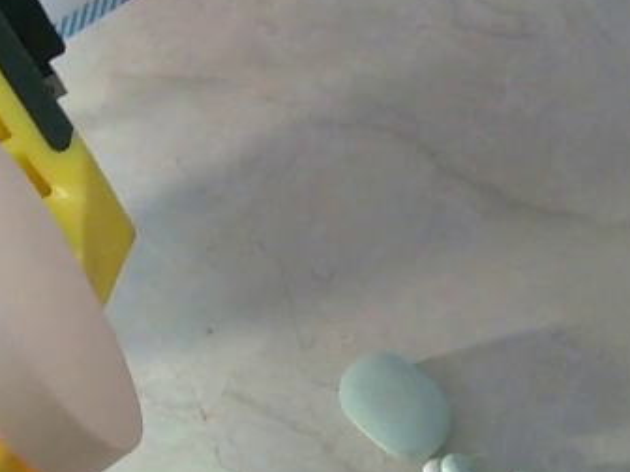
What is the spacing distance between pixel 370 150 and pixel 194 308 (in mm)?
154

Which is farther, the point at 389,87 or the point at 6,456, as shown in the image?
the point at 389,87

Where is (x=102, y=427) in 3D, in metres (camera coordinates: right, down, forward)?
(-0.026, 0.023, 0.092)

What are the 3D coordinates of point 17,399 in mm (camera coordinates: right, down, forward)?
(-34, 19, 86)

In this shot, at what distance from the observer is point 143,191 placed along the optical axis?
0.543m

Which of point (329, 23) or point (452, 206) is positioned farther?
point (329, 23)

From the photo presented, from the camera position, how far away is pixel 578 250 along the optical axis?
40.3cm

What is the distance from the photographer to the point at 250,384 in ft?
1.400

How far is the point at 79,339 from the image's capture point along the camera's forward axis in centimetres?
9.3

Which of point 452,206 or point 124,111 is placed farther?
point 124,111

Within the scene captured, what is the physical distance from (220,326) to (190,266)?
0.055 meters

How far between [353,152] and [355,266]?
9.0 cm

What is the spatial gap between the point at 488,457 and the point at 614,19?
1.011ft

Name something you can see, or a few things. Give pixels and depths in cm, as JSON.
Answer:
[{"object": "closed pale green case", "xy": [392, 405], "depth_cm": 36.3}]

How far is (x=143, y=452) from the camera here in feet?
1.395

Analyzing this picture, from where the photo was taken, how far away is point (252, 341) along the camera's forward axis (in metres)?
0.441

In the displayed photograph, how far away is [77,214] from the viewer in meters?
0.137

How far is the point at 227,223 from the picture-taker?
498mm
